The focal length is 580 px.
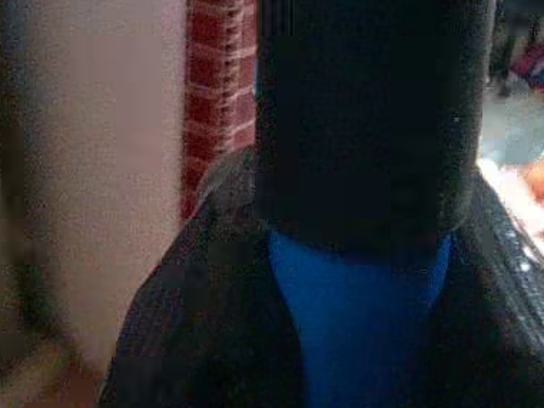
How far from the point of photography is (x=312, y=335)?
0.063m

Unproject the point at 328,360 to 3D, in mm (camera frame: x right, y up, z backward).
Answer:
(6, -16, -64)

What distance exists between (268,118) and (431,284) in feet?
0.080

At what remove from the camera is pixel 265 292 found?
62mm

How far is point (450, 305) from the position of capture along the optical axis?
0.207 feet

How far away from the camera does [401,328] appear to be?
6.2cm

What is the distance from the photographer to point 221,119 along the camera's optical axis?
0.717 m

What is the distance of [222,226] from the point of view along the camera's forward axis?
0.213 feet

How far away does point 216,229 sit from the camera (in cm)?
6.5

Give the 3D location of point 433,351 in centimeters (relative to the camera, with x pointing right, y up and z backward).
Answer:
(1.8, -1.6, -6.6)

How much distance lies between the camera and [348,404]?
66mm

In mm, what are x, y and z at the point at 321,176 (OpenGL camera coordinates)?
(5, 3, -56)

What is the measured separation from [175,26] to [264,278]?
698 millimetres

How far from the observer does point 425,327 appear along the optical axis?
6.4 centimetres
